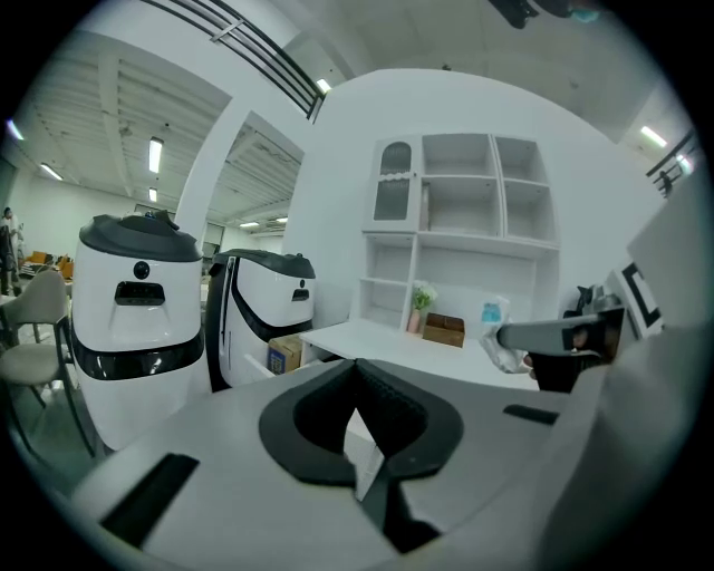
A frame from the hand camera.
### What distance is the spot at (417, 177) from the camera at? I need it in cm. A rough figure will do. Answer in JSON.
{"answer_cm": 77}

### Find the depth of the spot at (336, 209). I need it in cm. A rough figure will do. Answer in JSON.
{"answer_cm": 129}

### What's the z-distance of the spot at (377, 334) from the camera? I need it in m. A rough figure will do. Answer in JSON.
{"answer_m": 0.75}

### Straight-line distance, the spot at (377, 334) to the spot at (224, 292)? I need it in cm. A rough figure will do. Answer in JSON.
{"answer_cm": 87}

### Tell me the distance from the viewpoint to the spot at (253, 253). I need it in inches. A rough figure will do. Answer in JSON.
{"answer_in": 33}

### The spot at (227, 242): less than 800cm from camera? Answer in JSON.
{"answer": true}

